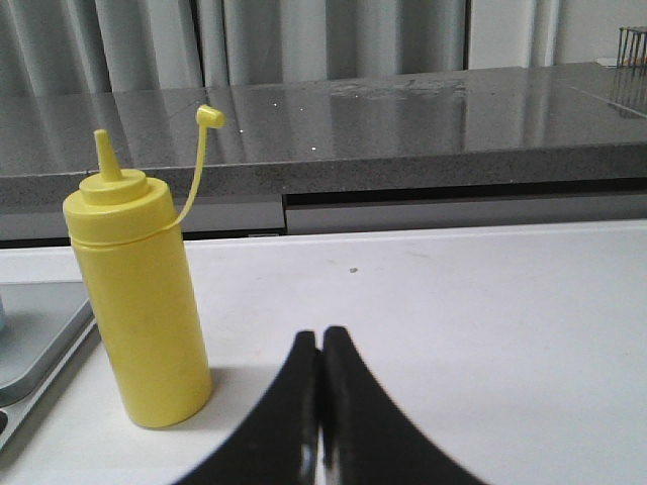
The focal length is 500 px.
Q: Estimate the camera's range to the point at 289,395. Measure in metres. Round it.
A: 0.08
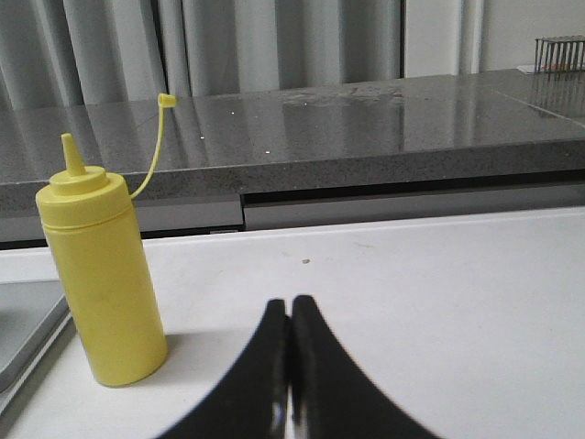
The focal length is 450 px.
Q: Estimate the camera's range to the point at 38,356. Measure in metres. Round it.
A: 0.38
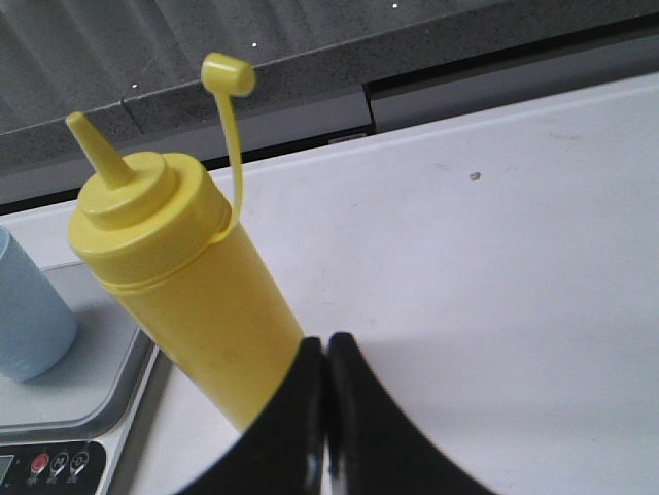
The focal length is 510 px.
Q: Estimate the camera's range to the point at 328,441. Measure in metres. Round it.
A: 0.10
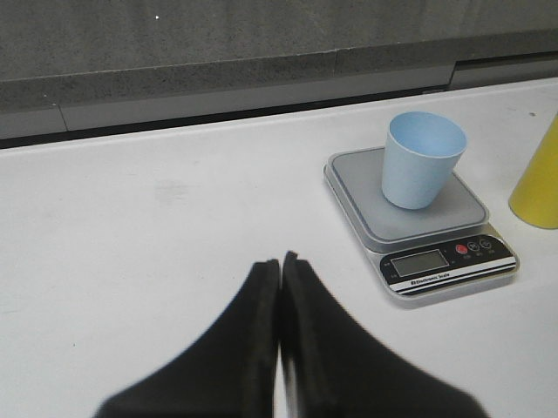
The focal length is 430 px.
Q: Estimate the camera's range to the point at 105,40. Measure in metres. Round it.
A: 0.59
